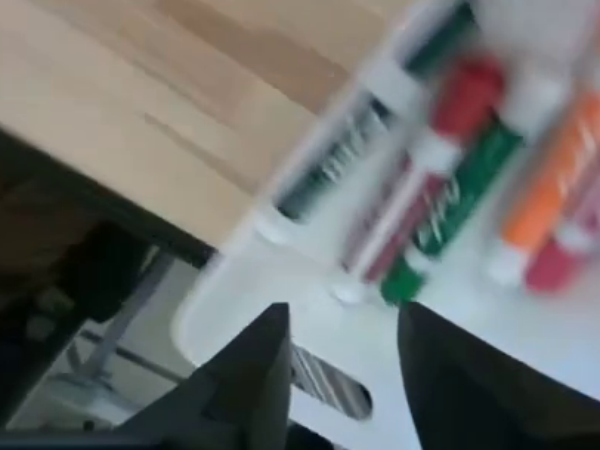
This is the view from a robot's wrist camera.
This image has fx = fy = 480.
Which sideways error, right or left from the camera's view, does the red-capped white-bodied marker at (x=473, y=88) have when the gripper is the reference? right
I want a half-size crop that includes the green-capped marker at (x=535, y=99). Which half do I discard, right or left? left
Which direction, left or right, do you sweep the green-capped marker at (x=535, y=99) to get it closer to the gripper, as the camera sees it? left
